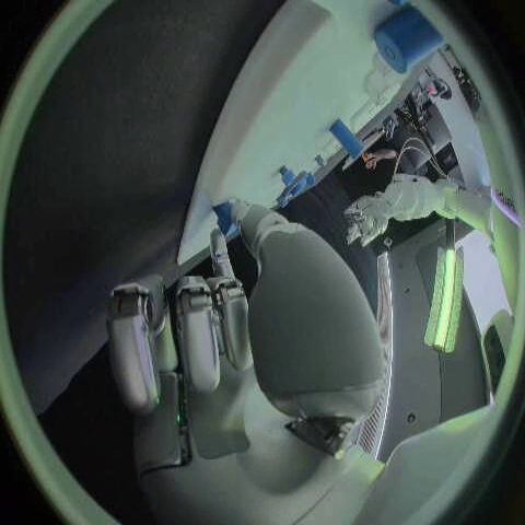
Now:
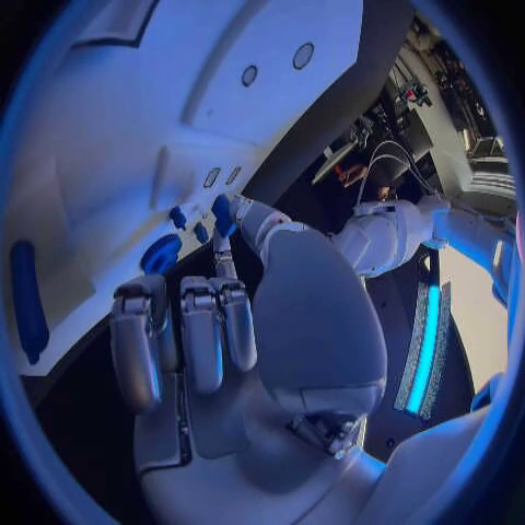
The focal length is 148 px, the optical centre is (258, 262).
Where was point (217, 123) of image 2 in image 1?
[357, 121]
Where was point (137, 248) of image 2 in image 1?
[304, 167]
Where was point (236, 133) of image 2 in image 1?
[355, 126]
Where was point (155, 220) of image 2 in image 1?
[319, 154]
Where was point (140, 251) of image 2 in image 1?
[301, 170]
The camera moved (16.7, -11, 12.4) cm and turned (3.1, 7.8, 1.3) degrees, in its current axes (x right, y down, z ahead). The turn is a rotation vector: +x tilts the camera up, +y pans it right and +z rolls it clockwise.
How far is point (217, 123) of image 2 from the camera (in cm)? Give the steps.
In image 1: (357, 121)
Lens distortion: too large to triangulate
Depth ~ 8.2 cm
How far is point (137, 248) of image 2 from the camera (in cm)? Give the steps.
In image 1: (304, 167)
Lens distortion: too large to triangulate
Depth ~ 12.1 cm
